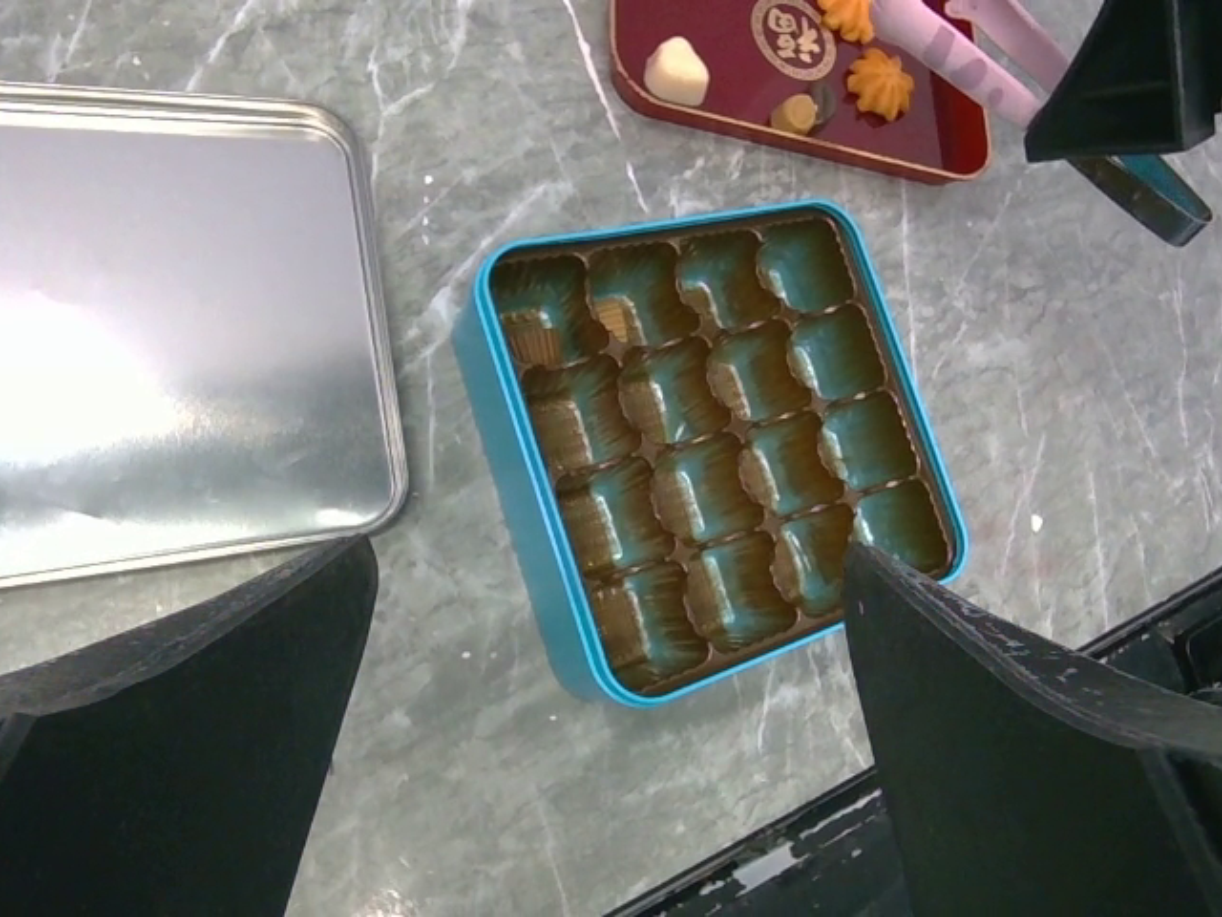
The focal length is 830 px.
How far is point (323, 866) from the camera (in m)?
0.30
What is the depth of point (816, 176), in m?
0.46
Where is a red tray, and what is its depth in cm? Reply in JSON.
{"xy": [928, 148], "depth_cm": 49.4}
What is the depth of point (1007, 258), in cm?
50.1
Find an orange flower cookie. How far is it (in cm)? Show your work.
Location: (879, 81)
Edge pixels: (850, 73), (910, 93)
Apparent span = √((910 − 850)² + (93 − 73)²) = 63 px
True span ≈ 3.7 cm
Distance = focal length × true span ÷ apparent span = 830 × 3.7 ÷ 63 = 48.7 cm
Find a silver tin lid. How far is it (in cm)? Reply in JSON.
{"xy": [113, 396], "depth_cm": 30.4}
